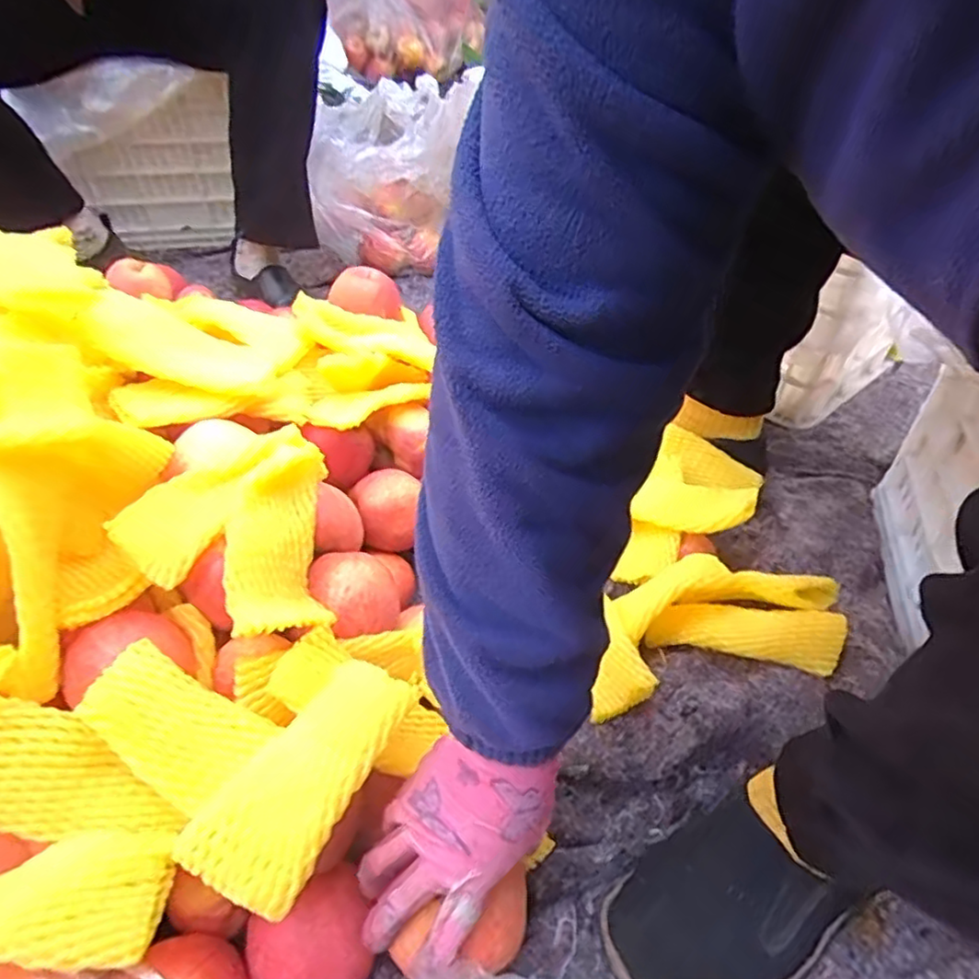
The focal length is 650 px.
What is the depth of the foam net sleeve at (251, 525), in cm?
45.7
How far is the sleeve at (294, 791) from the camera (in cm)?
37.2
